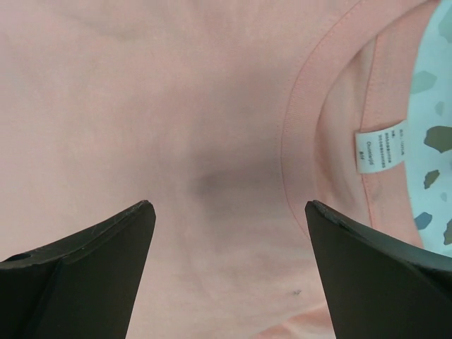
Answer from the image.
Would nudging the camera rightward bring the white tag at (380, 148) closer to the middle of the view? Yes
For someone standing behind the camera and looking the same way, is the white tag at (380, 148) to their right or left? Right
